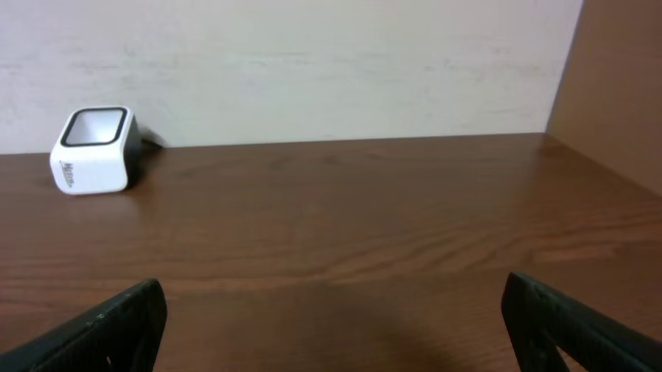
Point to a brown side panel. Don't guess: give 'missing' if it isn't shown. (621, 84)
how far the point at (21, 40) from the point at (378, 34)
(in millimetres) 513 millimeters
